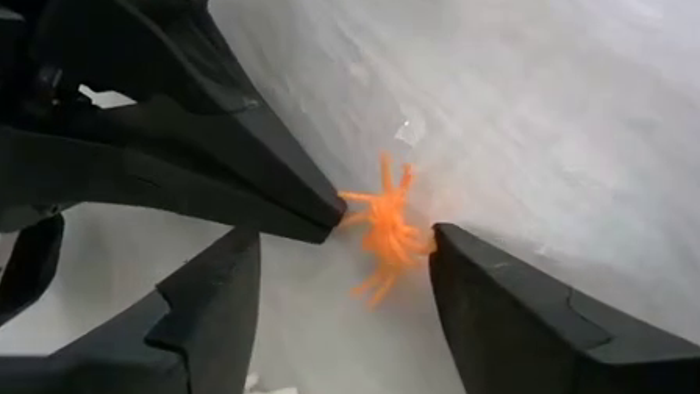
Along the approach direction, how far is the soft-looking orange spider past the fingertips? About 0.6 inches, forward only.
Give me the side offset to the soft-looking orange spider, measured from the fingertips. Just about 0.5 inches right.
